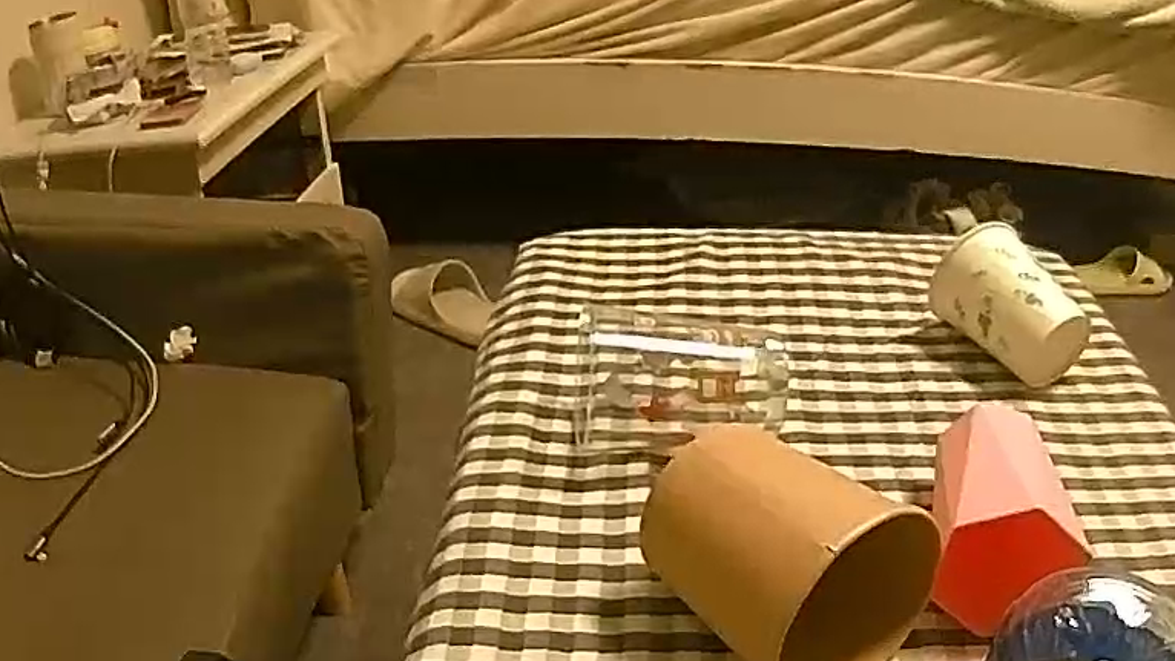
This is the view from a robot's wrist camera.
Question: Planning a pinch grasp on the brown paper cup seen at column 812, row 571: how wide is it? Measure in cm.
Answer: 7.4 cm.

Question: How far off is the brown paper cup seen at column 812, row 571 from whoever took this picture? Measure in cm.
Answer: 29.9 cm.

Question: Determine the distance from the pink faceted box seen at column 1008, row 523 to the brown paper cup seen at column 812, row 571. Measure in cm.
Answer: 9.6 cm.

